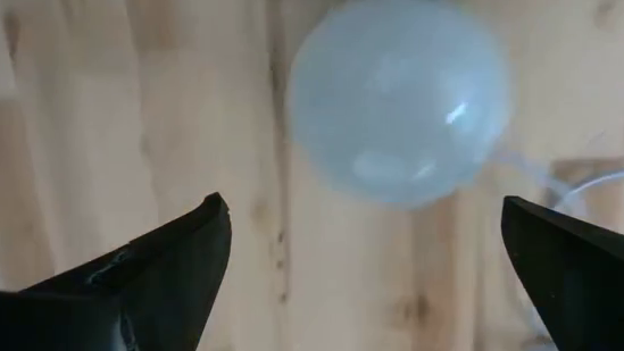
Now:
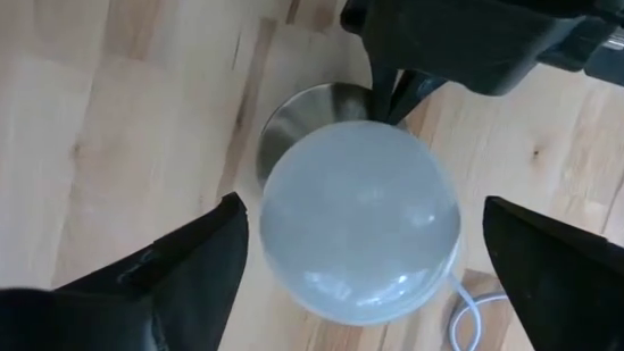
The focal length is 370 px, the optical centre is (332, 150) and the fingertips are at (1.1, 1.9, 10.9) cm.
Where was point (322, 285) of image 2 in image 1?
[367, 173]
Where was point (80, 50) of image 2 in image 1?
[118, 57]
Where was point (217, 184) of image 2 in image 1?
[272, 146]
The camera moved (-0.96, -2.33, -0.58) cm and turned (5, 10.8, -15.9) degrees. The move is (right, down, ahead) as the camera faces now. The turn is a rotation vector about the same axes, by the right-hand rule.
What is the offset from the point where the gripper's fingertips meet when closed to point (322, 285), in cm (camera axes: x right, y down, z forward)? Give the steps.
Same point in image 1: (367, 173)
Lens distortion: small
With the camera's turn undone = (367, 173) rotated by (-5, -10.8, 15.9) degrees = (286, 205)
Shift in y = 205 - 285 = -80 px
Pixels from centre = 205 - 150 = 55 px
Depth = (focal length · move down - pixels from centre · move ahead) / shift = (370 · (-2.33) - 55 · (-0.58)) / (-80) = (-862.1 - (-31.9)) / (-80) = -830.2 / (-80) = 10.4 cm
Right of the camera = (x - centre x) · depth / focal length = (322 - 332) · 10.4 / 370 = -0.3 cm
Down from the camera = (y - centre y) · depth / focal length = (285 - 150) · 10.4 / 370 = 3.8 cm
Offset = (right, down, depth) - fingertips = (-0.3, 3.8, 10.4) - (1.1, 1.9, 10.9) = (-1.4, 1.9, -0.5) cm
Would closing now pinch that exact spot? maybe
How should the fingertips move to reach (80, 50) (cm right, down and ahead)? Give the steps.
Same point in image 1: (118, 57)
Lens distortion: small
With the camera's turn undone = (118, 57) rotated by (-5, -10.8, 15.9) degrees = (56, 10)
Shift in y = 10 - 50 = -40 px
Pixels from centre = 10 - 150 = -140 px
Depth = (focal length · move down - pixels from centre · move ahead) / shift = (370 · (-2.33) - (-140) · (-0.58)) / (-40) = (-862.1 - 81.2) / (-40) = -943.3 / (-40) = 23.6 cm
Right of the camera ≈ -16.3 cm
Down from the camera ≈ -6.5 cm
Offset = (right, down, depth) - fingertips = (-16.3, -6.5, 23.6) - (1.1, 1.9, 10.9) = (-17.4, -8.4, 12.7) cm
Would closing now pinch that exact spot? no
